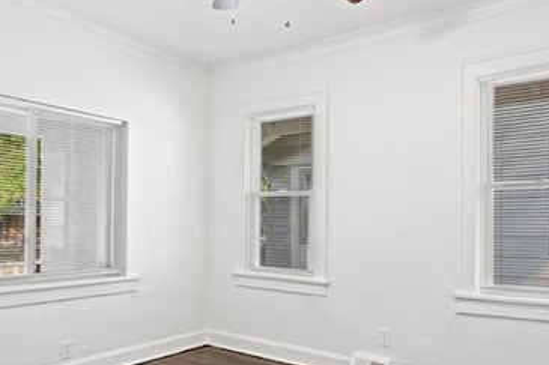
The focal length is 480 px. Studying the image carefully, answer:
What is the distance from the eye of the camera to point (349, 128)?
3916 mm

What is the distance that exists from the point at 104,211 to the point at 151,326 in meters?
1.10

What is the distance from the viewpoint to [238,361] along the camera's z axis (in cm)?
420

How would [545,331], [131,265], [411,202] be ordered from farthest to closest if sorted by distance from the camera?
[131,265]
[411,202]
[545,331]

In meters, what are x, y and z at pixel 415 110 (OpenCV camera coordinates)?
(1.06, -0.53, 3.53)

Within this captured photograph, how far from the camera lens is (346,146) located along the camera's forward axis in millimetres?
3925

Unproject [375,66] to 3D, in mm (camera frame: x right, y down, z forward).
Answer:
(807, -904, 3800)

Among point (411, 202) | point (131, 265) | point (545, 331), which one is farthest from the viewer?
point (131, 265)

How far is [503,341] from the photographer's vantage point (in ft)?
9.74

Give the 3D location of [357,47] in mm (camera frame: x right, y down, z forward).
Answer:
(682, -1081, 3918)

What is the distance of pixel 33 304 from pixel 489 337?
3.22 meters

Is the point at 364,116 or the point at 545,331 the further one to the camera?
the point at 364,116

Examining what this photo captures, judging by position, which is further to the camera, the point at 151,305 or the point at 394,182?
the point at 151,305

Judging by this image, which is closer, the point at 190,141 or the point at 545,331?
the point at 545,331

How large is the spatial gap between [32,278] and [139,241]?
88cm

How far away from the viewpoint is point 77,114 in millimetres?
4060

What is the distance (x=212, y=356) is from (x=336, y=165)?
205cm

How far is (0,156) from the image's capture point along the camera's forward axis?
365 cm

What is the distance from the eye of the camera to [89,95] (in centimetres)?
408

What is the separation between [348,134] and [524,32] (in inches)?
57.7

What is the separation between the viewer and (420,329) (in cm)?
337

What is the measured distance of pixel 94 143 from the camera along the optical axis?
4.22 metres

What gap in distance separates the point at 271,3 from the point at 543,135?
2069 millimetres
